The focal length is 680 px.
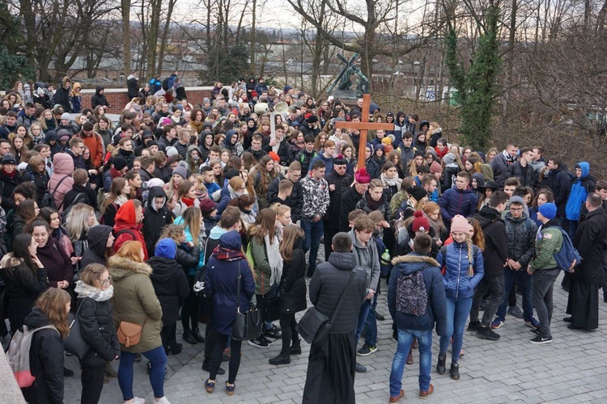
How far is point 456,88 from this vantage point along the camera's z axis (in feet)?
78.2

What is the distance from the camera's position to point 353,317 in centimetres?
628

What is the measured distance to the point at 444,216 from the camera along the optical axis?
9711mm

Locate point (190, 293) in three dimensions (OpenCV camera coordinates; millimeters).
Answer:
(-1278, 1040, 7723)

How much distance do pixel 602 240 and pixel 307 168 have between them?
5.35 meters

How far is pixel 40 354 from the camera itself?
212 inches

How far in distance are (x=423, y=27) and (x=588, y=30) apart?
37.4ft

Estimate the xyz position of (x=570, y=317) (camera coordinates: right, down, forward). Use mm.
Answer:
(3603, 1554, 9188)

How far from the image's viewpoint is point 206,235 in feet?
26.2

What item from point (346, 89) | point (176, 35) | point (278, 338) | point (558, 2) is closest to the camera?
point (278, 338)

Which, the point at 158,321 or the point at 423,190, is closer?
the point at 158,321

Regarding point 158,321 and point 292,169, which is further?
point 292,169

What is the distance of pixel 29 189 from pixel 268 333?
3282 mm

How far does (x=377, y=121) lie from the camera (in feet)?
50.5

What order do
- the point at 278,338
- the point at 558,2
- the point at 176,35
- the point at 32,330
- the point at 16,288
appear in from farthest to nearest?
the point at 176,35, the point at 558,2, the point at 278,338, the point at 16,288, the point at 32,330

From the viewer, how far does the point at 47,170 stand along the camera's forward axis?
9.83 m

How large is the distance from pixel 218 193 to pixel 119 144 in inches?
114

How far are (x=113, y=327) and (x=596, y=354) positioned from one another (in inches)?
227

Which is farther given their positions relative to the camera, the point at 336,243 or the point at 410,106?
the point at 410,106

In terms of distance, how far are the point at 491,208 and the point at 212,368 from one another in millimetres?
3817

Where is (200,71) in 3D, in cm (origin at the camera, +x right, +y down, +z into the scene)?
(-564, -714, 3725)

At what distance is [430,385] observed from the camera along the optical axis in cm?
708

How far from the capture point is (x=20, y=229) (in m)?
7.36
